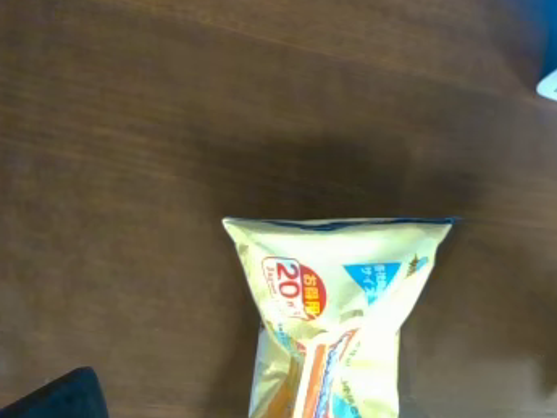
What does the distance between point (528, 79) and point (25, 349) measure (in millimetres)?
379

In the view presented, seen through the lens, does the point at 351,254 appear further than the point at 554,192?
No

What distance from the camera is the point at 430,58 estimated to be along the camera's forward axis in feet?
1.166

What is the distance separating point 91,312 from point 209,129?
0.135 meters

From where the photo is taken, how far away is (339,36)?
353 mm

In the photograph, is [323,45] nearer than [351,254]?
No

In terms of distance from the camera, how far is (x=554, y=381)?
1.176 ft

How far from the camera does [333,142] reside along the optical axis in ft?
1.159

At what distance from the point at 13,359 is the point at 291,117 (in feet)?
0.742

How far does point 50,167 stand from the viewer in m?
0.347

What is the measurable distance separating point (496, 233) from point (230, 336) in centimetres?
19.7

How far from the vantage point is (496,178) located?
35.7 cm

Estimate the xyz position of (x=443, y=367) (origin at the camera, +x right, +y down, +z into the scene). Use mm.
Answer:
(116, 112, 355)

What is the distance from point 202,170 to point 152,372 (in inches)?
5.19

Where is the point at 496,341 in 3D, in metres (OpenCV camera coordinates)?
(0.156, 0.096, 0.357)

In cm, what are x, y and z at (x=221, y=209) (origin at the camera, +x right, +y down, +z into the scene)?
(-3.5, 0.0, 35.1)

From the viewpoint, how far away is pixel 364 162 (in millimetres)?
354

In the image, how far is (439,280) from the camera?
356 mm

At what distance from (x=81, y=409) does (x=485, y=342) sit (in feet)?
1.064

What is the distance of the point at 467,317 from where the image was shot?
0.356 metres

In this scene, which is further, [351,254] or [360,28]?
[360,28]
